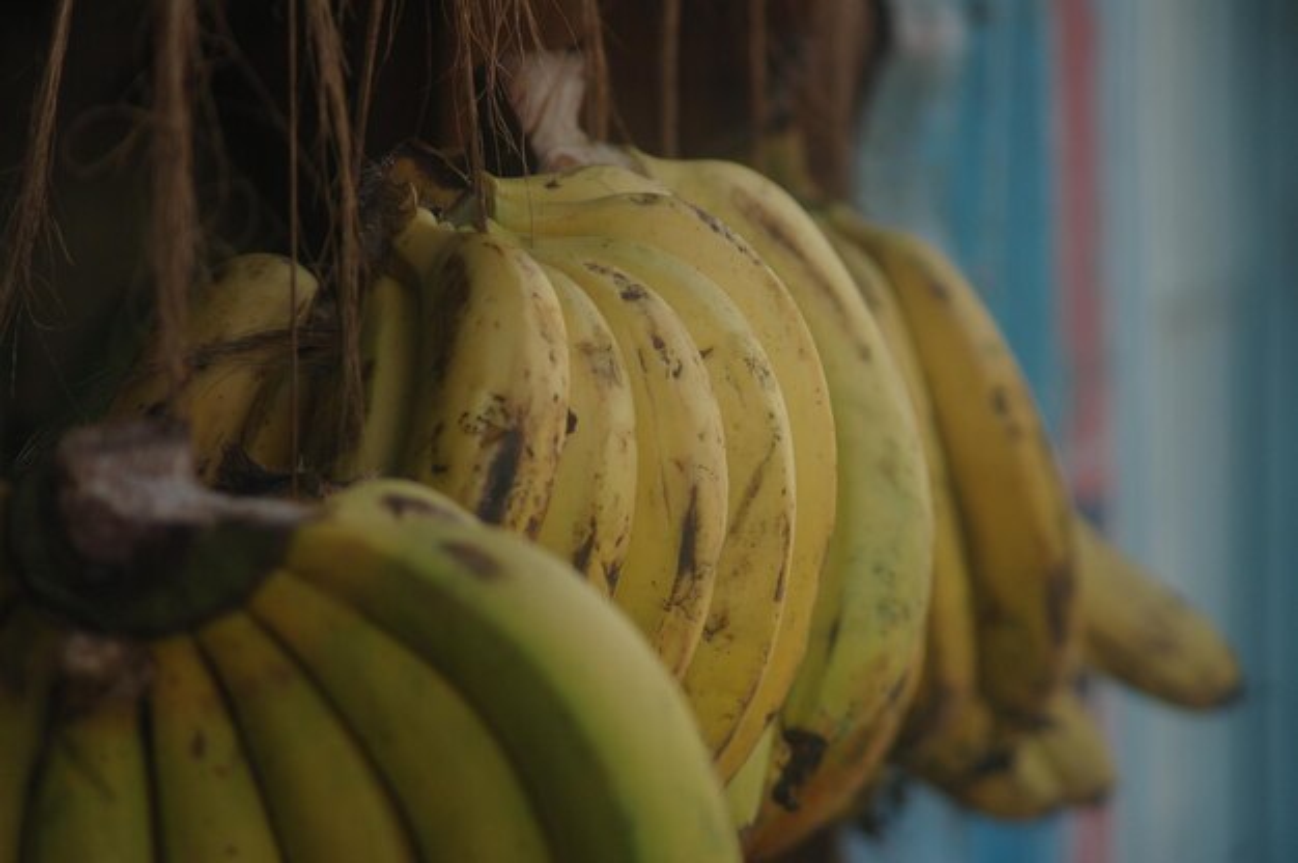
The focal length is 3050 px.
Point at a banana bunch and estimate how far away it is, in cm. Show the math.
Position in the image: (1012, 563)
Endpoints: (905, 235), (1091, 799)
Size in the image = √((1091 - 905)² + (799 - 235)²) = 594 px
Real size ≈ 17.1 cm
Depth = focal length × real size / size in the image = 3050 × 17.1 / 594 = 87.8 cm
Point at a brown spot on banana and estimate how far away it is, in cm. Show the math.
Position in the image: (502, 476)
Endpoints: (488, 521), (517, 426)
Size in the image = √((517 - 488)² + (521 - 426)²) = 99 px
Real size ≈ 2.0 cm
Depth = focal length × real size / size in the image = 3050 × 2.0 / 99 = 61.6 cm
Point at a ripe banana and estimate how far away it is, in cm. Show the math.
Position in the image: (865, 484)
Endpoints: (784, 191), (847, 801)
Size in the image = √((847 - 784)² + (801 - 191)²) = 613 px
Real size ≈ 15.2 cm
Depth = focal length × real size / size in the image = 3050 × 15.2 / 613 = 75.6 cm
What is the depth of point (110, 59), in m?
0.814
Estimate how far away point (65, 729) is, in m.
0.575
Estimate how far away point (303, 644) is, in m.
0.569
